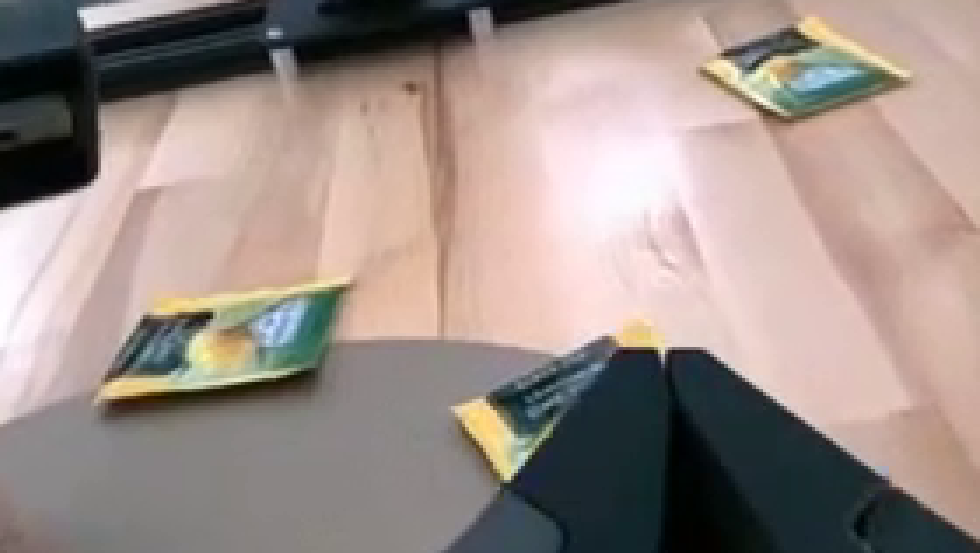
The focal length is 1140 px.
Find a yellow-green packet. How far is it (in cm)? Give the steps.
Pixel: (246, 337)
Endpoints: (118, 353), (333, 324)
Size in the image = √((333 - 118)² + (353 - 324)²) = 217 px
Actual size ≈ 7.6 cm
Distance from the camera = focal length × actual size / size in the image = 1140 × 7.6 / 217 = 39.9 cm
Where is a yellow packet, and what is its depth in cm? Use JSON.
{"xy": [509, 414], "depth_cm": 32.9}
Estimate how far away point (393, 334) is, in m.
0.384
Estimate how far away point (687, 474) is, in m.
0.086
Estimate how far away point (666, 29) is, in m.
0.575
